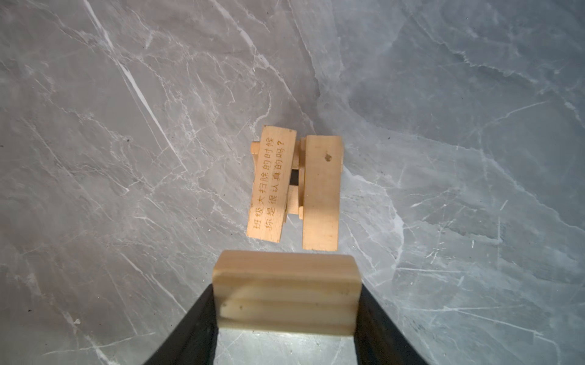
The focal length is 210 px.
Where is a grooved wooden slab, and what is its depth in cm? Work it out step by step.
Position in the image: (267, 212)
Edges: (254, 181), (288, 186)
Apparent size = sqrt((288 - 254)^2 + (186 - 181)^2) = 34 px
Real size ≈ 2.4 cm
Depth = focal length * real size / apparent size = 210 * 2.4 / 34 = 14.8 cm
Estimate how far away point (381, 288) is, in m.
0.214
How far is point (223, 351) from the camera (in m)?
0.224
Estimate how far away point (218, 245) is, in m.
0.222
